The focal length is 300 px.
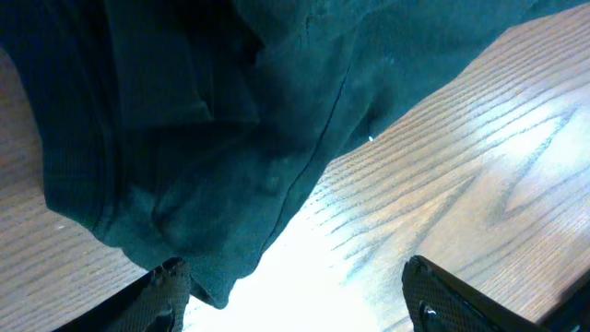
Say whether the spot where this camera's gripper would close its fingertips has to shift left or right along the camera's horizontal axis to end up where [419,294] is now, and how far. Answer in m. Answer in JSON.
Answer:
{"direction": "right", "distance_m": 0.036}

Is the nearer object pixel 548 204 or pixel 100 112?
pixel 100 112

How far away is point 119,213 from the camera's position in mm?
119

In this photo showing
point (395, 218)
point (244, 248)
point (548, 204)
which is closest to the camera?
point (244, 248)

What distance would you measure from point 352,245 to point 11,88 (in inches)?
6.67

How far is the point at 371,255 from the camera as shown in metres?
0.186

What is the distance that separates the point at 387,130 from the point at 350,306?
0.113 meters

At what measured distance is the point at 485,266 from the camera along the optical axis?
0.777 feet

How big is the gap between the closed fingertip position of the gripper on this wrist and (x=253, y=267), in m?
0.063

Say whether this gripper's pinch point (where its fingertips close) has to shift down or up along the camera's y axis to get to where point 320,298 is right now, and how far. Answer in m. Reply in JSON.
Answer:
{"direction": "down", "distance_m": 0.045}

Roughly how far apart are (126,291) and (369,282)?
0.156 metres

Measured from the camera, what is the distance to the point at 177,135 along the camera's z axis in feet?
0.407

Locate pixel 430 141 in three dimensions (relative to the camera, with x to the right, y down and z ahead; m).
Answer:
(0.081, -0.015, 0.182)

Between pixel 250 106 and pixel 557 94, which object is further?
pixel 557 94

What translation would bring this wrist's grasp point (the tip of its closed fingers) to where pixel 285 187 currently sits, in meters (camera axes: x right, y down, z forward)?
(-0.005, -0.023, 0.050)

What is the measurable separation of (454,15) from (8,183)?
0.209m

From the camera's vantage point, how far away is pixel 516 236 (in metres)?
0.244

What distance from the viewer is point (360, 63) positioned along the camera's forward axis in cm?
14.3

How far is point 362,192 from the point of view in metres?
0.172

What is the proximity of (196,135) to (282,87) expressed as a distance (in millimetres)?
42

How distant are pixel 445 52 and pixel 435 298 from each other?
0.135 meters

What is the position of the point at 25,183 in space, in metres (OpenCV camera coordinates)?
(-0.102, 0.006, 0.111)

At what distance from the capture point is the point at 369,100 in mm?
152

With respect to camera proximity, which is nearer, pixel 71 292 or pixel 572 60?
pixel 71 292

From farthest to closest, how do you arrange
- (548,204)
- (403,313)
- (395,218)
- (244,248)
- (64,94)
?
(548,204) > (403,313) > (395,218) > (244,248) > (64,94)

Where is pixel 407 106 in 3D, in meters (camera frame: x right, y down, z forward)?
(0.061, -0.033, 0.165)

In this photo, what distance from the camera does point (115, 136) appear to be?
0.381ft
